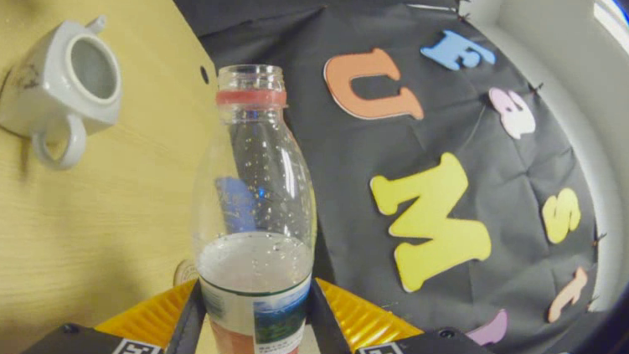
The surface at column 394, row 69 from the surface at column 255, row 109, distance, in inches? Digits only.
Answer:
37.3
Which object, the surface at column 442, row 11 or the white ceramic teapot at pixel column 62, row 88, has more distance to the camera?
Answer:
surface at column 442, row 11
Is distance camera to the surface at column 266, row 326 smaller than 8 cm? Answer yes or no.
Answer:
no
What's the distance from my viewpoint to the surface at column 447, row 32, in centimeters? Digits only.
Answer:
104.8
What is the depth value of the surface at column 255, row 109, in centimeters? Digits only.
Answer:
9.7
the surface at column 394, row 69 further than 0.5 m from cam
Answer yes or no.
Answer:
yes
